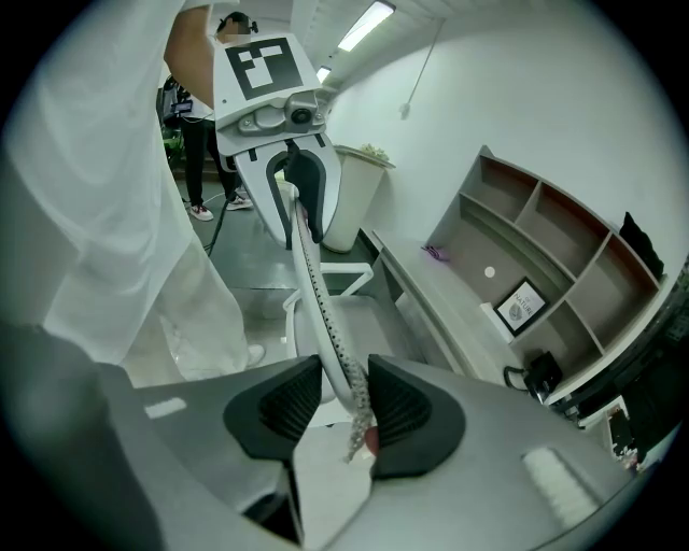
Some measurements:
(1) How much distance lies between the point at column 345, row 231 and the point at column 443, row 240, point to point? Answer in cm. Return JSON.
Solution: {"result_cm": 69.9}
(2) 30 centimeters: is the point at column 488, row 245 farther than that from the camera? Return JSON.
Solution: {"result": true}
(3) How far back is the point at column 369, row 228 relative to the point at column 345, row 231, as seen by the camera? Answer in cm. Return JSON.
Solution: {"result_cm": 28.6}
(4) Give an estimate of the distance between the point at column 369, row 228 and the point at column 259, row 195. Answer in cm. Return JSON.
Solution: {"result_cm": 147.6}
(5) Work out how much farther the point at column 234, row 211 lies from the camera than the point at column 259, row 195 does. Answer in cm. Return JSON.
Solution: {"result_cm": 118.3}
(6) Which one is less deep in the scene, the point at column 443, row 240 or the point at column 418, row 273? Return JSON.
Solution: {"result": "point at column 418, row 273"}
